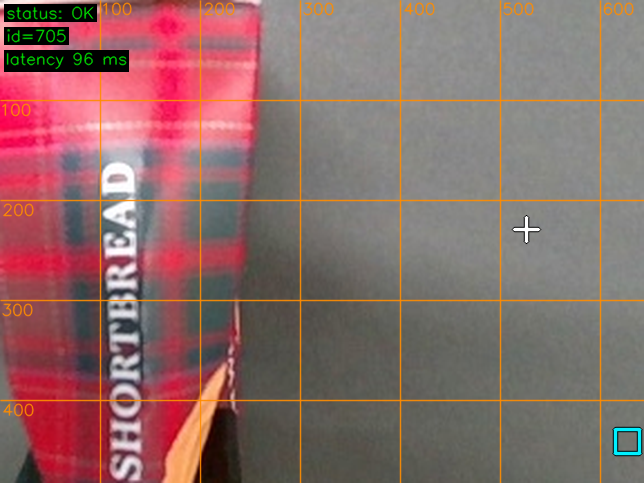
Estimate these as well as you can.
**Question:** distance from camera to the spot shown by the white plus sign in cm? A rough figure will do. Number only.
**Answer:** 24

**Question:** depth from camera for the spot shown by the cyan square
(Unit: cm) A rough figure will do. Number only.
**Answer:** 25

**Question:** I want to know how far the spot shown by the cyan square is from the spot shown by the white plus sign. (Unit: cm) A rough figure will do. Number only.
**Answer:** 6

